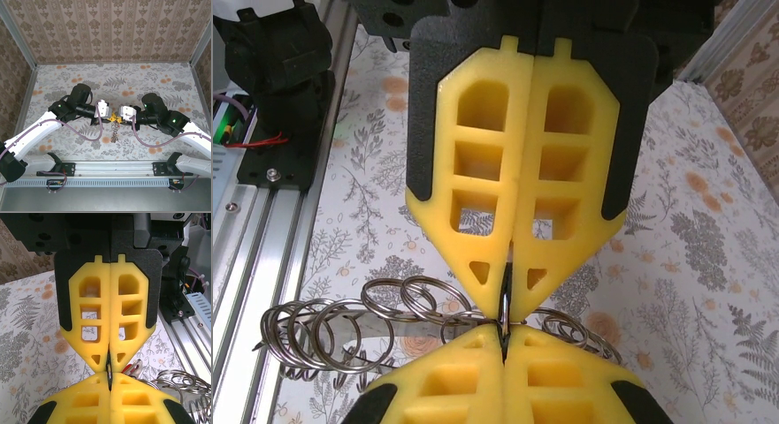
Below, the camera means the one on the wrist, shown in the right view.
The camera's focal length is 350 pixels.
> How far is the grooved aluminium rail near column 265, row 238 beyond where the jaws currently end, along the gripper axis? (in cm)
23.2 cm
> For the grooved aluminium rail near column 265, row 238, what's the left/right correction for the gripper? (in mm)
left: 233 mm
